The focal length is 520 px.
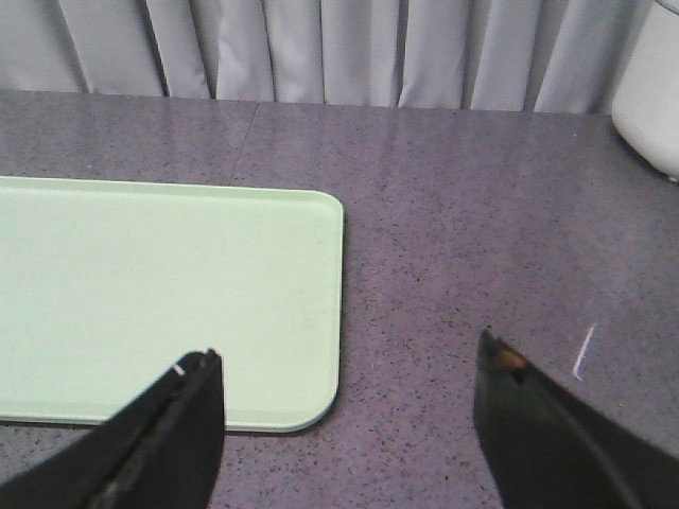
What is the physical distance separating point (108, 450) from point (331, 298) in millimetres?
337

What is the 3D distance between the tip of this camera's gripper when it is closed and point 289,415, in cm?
22.4

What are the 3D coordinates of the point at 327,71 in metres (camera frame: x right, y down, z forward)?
(-0.011, -0.222, 0.682)

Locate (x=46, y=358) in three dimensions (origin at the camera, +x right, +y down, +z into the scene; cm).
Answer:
(-19.6, 7.9, 35.6)

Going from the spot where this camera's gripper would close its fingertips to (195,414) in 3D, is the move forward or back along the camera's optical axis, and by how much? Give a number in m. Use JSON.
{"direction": "back", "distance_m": 0.019}

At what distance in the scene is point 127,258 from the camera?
17.33 inches

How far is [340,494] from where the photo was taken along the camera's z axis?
0.291 metres

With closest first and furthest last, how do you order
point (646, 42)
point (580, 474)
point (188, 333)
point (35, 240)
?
point (580, 474), point (188, 333), point (35, 240), point (646, 42)

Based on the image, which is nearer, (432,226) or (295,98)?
(432,226)

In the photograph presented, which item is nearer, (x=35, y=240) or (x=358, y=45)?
(x=35, y=240)

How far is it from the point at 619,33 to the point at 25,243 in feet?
2.276

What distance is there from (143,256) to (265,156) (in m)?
0.202

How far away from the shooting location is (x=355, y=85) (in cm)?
69.4

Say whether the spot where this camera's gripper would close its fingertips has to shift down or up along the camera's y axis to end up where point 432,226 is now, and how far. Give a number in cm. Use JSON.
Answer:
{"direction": "up", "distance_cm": 4.7}

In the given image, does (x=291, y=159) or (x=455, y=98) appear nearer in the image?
(x=291, y=159)

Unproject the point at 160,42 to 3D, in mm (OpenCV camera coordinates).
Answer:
(-228, -259, 684)

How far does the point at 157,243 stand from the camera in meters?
0.458

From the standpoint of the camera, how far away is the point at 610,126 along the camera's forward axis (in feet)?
2.231

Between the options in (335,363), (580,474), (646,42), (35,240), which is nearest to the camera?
(580,474)

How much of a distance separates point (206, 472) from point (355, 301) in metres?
0.310

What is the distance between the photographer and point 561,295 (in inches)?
16.70

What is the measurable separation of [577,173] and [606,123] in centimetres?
15.6

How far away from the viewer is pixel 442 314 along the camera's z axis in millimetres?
403

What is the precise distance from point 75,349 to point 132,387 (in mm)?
57

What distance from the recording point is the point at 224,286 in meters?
0.418

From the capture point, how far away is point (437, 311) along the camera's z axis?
406mm

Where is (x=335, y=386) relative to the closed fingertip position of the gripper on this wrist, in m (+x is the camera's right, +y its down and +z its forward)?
(-0.003, 0.060, 0.217)
